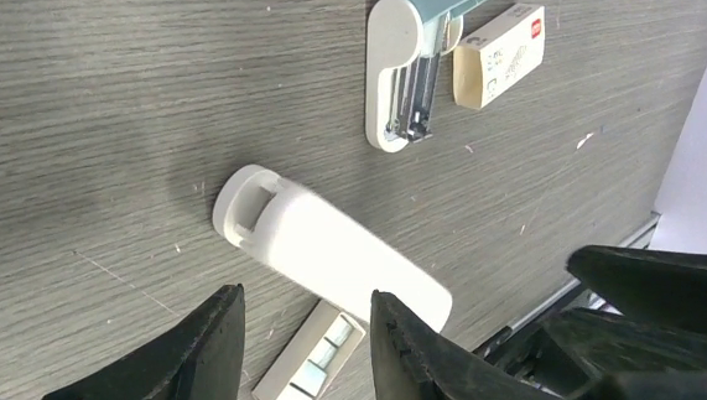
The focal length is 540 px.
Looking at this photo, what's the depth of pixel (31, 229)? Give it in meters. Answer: Approx. 0.141 m
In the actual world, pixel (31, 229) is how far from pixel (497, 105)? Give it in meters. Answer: Approx. 0.242 m
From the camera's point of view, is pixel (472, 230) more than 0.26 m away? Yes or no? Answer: Yes
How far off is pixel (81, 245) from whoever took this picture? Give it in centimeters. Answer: Approx. 15.4 cm
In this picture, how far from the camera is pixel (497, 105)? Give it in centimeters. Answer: Approx. 30.5 cm
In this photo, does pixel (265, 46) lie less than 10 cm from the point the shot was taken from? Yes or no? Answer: No
